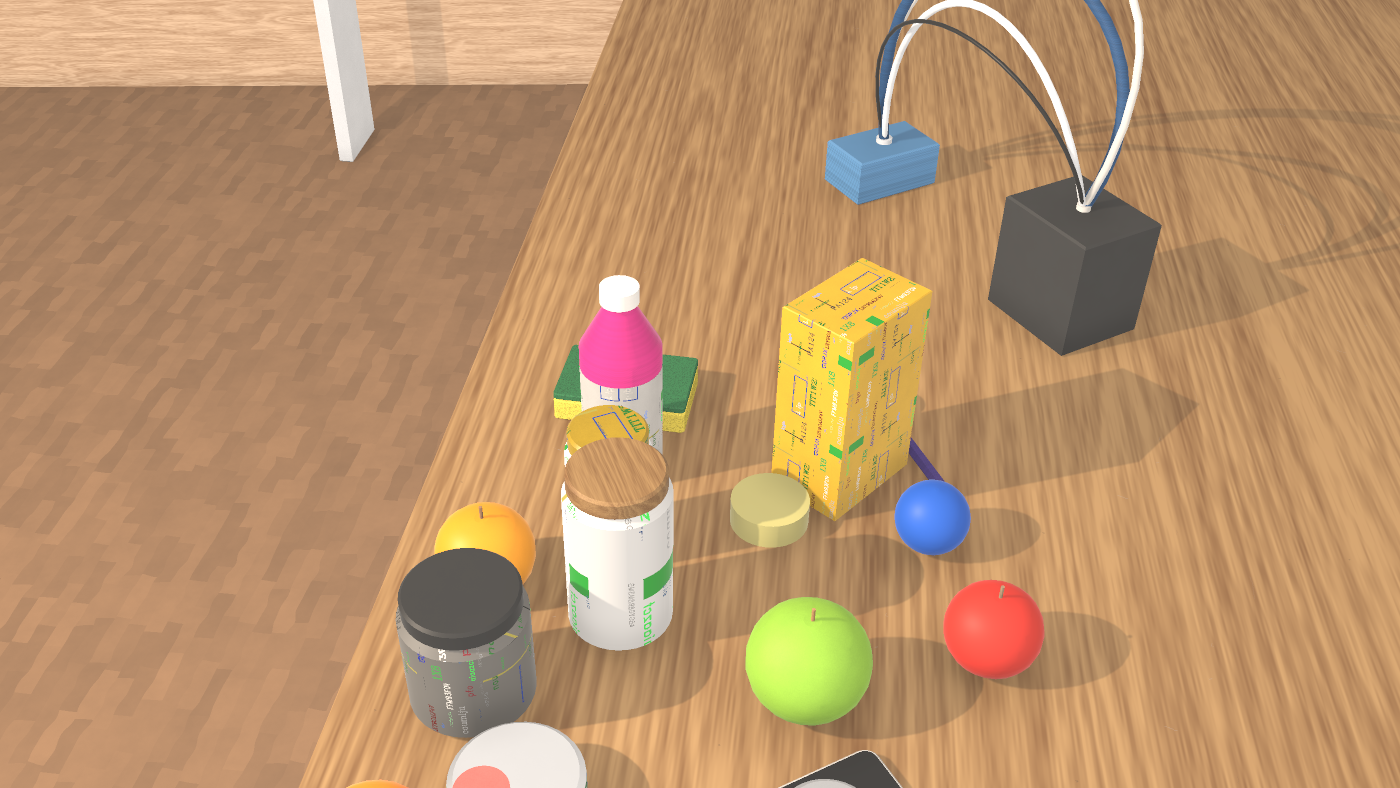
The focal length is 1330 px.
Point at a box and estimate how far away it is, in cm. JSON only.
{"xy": [849, 383], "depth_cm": 95.8}
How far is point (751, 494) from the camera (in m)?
1.033
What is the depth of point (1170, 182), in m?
1.485
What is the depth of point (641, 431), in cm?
94.6
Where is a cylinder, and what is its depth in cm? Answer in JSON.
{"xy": [769, 510], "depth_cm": 101.9}
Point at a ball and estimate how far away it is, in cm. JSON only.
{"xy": [932, 517], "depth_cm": 97.8}
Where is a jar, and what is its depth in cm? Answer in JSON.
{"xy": [618, 543], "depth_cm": 86.4}
